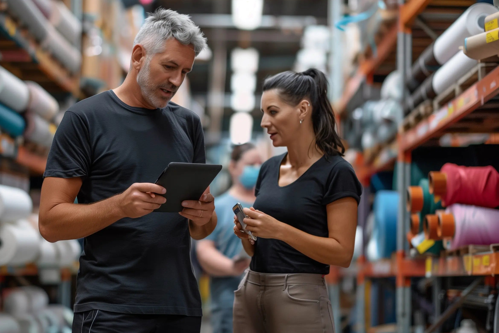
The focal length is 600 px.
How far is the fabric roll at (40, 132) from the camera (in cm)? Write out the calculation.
Edges: (25, 114), (56, 129)
Actual size ~ 29.7 cm
Size in the image = sqrt((56 - 25)**2 + (129 - 114)**2) = 34 px
Depth = focal length * actual size / size in the image = 600 * 29.7 / 34 = 524.1 cm
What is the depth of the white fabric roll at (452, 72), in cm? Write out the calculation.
Edges: (435, 92), (474, 59)
Actual size ~ 30.6 cm
Size in the image = sqrt((474 - 435)**2 + (92 - 59)**2) = 51 px
Depth = focal length * actual size / size in the image = 600 * 30.6 / 51 = 360.0 cm
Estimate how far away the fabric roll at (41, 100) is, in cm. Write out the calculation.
Edges: (26, 84), (58, 104)
Actual size ~ 33.0 cm
Size in the image = sqrt((58 - 26)**2 + (104 - 84)**2) = 38 px
Depth = focal length * actual size / size in the image = 600 * 33.0 / 38 = 521.1 cm
